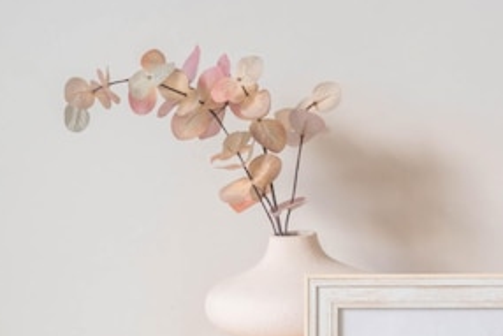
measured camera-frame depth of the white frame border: 149 cm
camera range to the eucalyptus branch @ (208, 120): 168 cm
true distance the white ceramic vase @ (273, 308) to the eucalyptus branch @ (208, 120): 18 cm
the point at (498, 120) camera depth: 187 cm
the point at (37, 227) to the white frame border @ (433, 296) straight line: 56 cm
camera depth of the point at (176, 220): 189 cm
